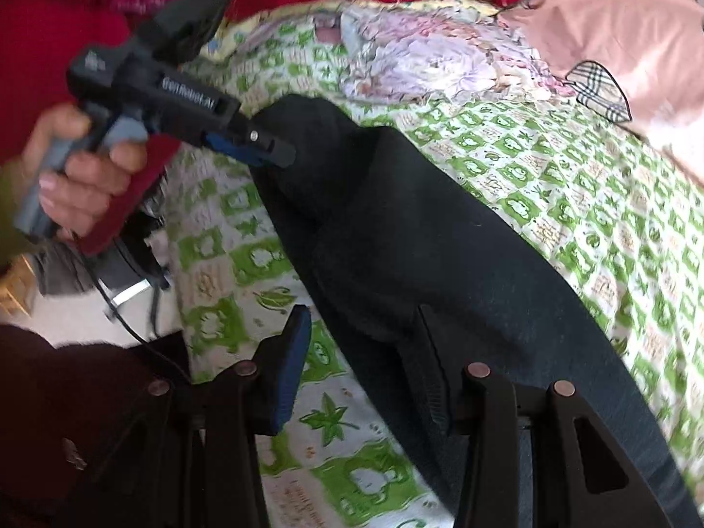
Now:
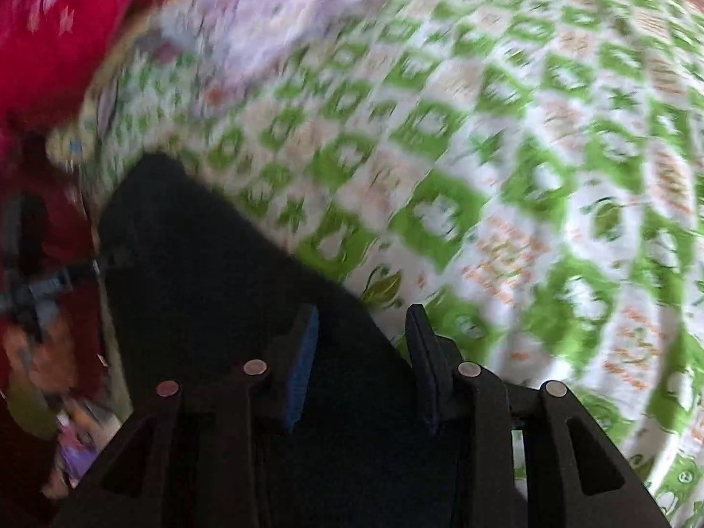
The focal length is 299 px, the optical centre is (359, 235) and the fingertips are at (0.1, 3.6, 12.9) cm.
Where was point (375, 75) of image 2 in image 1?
[488, 138]
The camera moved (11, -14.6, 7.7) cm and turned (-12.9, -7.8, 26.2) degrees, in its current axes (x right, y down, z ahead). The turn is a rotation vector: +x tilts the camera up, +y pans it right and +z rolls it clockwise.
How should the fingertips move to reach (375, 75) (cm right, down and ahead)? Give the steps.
In image 1: (488, 138)
Lens distortion: too large to triangulate
Estimated depth ~ 21.5 cm
Right of the camera ~ 1.3 cm
Down from the camera ~ -12.9 cm
From the fingertips = (right, down, depth) - fingertips = (1.3, -12.9, 21.5) - (0.1, 3.6, 12.9) = (1.2, -16.5, 8.6) cm
Between the fingers? no
